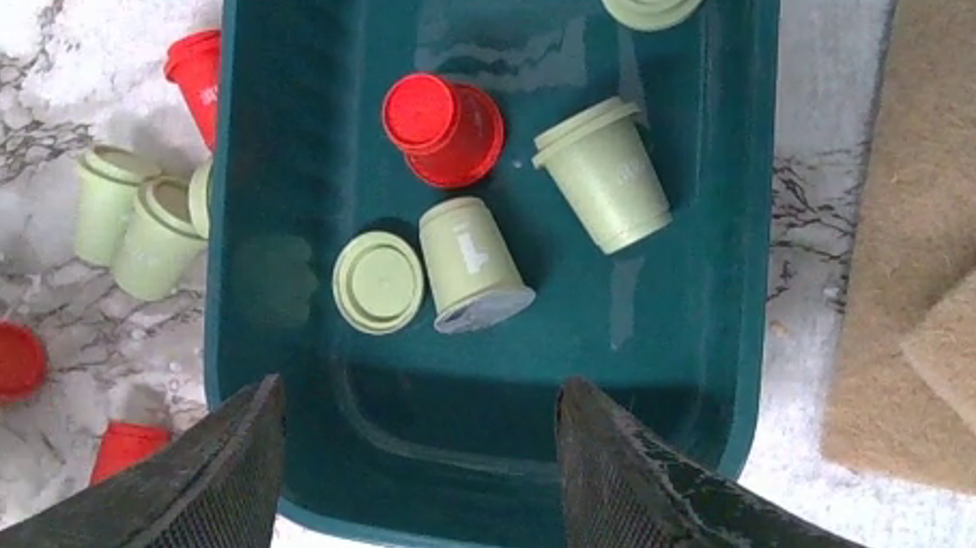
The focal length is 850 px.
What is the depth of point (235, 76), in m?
0.27
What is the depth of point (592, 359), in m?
0.28
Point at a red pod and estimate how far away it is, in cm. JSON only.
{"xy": [443, 125], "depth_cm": 26.0}
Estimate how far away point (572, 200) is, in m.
0.27
